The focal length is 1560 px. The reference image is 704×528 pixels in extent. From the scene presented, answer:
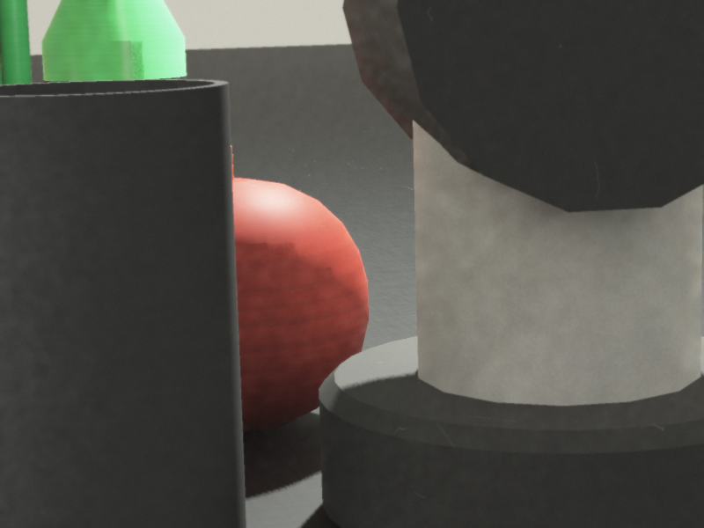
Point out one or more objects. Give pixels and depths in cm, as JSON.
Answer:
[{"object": "mug", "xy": [119, 307], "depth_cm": 33.1}]

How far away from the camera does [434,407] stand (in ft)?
1.159

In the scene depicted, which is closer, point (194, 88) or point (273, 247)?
point (194, 88)

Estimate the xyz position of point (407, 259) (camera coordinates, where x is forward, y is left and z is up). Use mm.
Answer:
(776, -27, 2)

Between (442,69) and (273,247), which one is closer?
(442,69)

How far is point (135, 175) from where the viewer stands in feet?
1.076

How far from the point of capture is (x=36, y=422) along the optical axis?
33.4 cm

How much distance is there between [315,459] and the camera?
1.433 ft

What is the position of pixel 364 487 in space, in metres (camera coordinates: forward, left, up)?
(0.355, -0.003, -0.051)

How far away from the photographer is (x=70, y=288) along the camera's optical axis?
1.077ft

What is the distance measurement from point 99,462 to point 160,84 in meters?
0.098

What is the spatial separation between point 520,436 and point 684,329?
55mm

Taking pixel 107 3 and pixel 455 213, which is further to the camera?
pixel 107 3

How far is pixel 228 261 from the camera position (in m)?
0.353

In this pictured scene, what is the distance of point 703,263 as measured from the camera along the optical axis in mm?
739

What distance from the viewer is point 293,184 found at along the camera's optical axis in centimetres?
111.8

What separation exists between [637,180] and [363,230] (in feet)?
1.816
